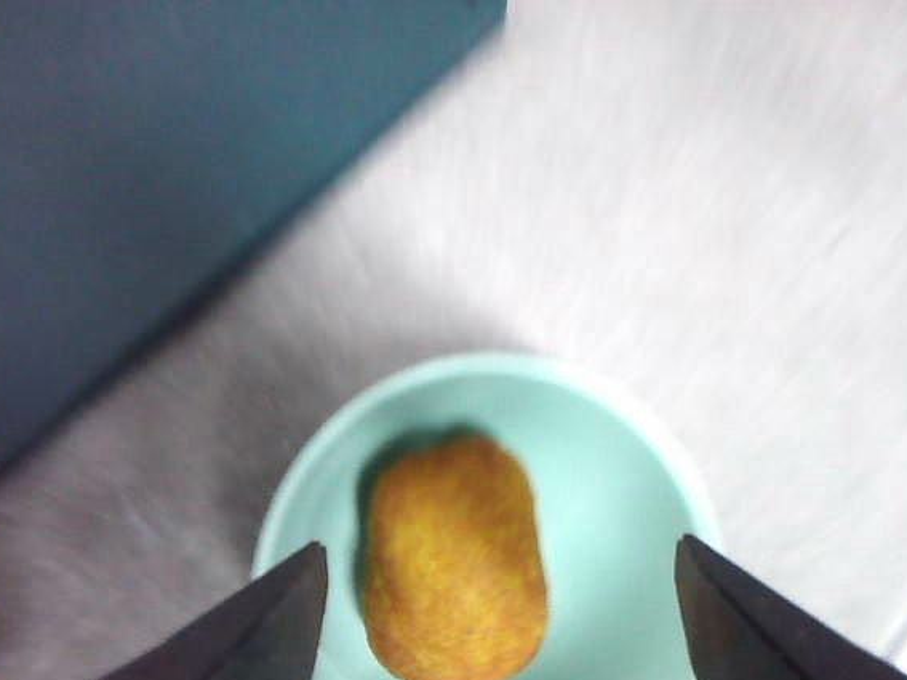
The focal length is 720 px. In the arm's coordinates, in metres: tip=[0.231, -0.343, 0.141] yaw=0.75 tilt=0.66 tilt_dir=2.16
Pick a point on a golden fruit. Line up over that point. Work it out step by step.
Golden fruit: at (455, 559)
Where the gripper would land: (475, 575)
Offset right in the picture ≈ -0.005 m
Offset up in the picture ≈ 0.005 m
Picture right, in the arm's axes = (cos(yaw), sin(yaw)) = (cos(0.75), sin(0.75)) = (0.732, 0.682)
Picture up, in the arm's axes = (-sin(yaw), cos(yaw)) = (-0.682, 0.732)
Move = offset right × picture right + offset up × picture up = -0.005 × (0.732, 0.682) + 0.005 × (-0.682, 0.732) = (-0.007, 0.000) m
Goal = tip + move = (0.231, -0.343) + (-0.007, 0.000) = (0.224, -0.343) m
Length of the move = √((-0.007)² + 0.000²) = 0.007 m
Lined up before moving (within 0.02 m)? 0.007 < 0.02, so yes
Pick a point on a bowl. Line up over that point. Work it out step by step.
Bowl: at (621, 415)
Where the gripper would land: (475, 575)
Offset right in the picture ≈ 0.042 m
Offset up in the picture ≈ 0.045 m
Picture right, in the arm's axes = (cos(yaw), sin(yaw)) = (cos(0.75), sin(0.75)) = (0.732, 0.682)
Picture up, in the arm's axes = (-sin(yaw), cos(yaw)) = (-0.682, 0.732)
Move = offset right × picture right + offset up × picture up = 0.042 × (0.732, 0.682) + 0.045 × (-0.682, 0.732) = (0.000, 0.062) m
Goal = tip + move = (0.231, -0.343) + (0.000, 0.062) = (0.231, -0.281) m
Length of the move = √(0.000² + 0.062²) = 0.062 m
Lined up before moving (within 0.02 m)? 0.062 ≥ 0.02, so no
